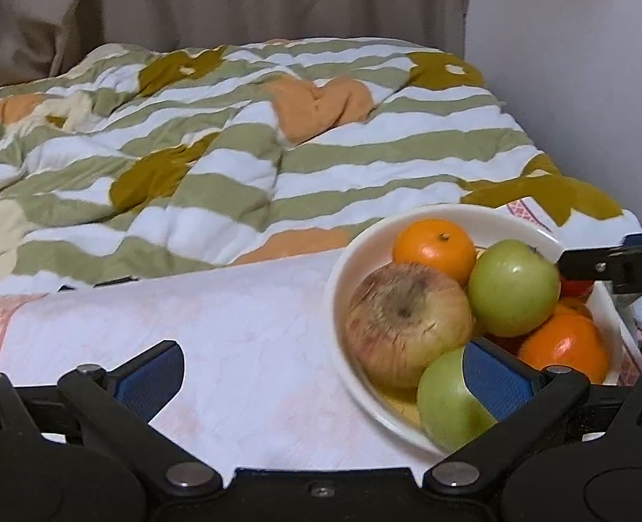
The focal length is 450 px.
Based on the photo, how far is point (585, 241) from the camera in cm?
47.6

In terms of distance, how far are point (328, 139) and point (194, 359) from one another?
59.6 cm

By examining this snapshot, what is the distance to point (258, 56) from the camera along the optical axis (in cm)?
105.1

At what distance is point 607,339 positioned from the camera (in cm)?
25.2

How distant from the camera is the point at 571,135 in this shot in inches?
33.54

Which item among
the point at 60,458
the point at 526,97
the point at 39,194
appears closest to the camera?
the point at 60,458

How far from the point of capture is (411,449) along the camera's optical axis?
242 millimetres

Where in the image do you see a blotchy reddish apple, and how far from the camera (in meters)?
(408,320), 0.231 meters

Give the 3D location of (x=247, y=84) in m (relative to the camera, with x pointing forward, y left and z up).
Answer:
(0.910, 0.158, 0.378)

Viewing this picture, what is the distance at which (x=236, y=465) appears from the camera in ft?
0.78

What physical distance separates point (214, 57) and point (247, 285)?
0.93 m

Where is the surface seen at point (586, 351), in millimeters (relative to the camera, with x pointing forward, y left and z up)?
(223, -151, -53)

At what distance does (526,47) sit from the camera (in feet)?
3.02

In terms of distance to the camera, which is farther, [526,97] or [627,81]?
[526,97]

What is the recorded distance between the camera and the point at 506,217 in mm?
326

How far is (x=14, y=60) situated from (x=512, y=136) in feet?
4.35

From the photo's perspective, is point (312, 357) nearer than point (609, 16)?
Yes

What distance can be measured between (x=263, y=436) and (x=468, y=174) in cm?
59.2
